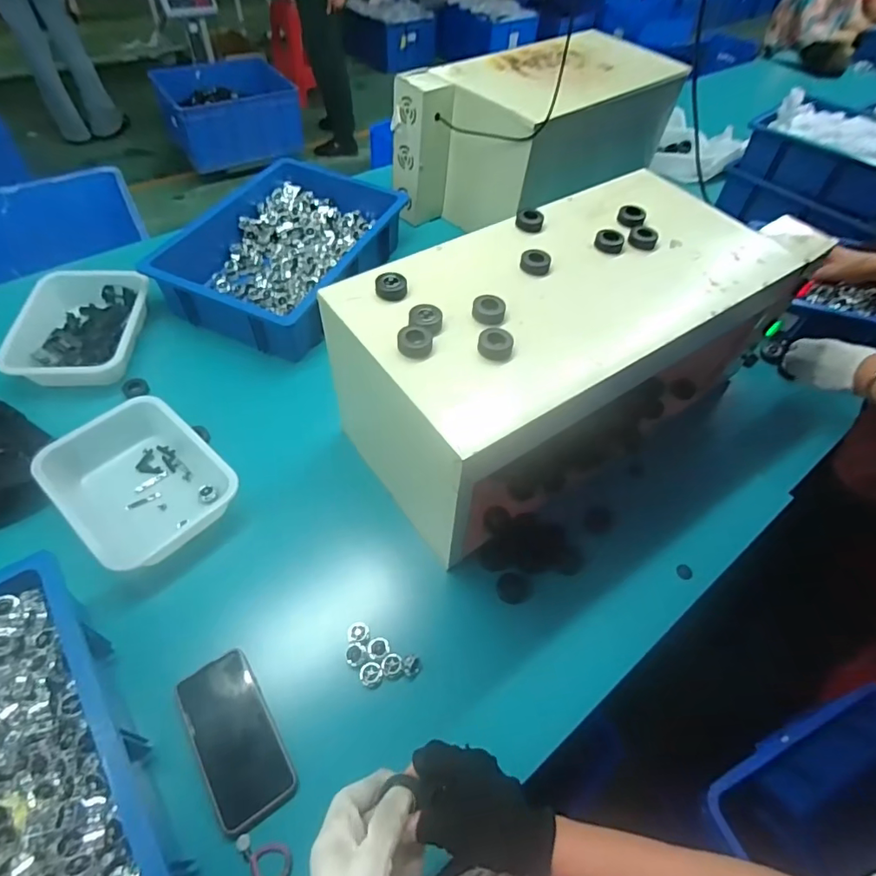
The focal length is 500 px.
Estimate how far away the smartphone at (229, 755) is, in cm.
53.8
